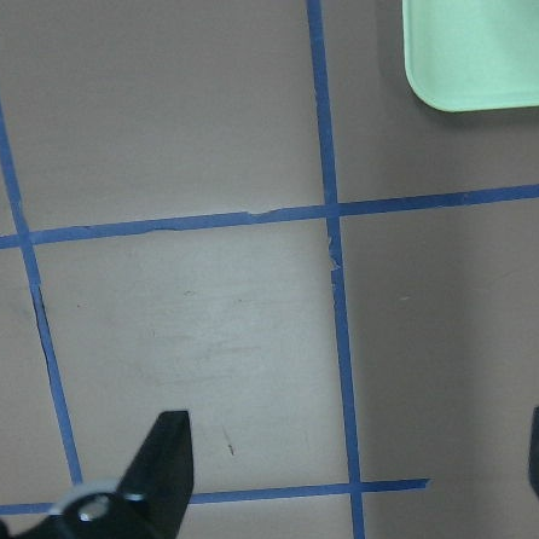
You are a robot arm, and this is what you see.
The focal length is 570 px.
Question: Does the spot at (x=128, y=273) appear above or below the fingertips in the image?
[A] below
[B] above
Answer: B

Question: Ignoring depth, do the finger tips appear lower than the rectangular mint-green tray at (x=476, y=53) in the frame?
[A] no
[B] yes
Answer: B

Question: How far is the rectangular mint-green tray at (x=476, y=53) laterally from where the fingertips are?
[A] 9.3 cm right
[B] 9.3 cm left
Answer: A

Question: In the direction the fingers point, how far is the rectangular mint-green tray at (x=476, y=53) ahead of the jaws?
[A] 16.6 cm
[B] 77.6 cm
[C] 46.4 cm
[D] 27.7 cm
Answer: D

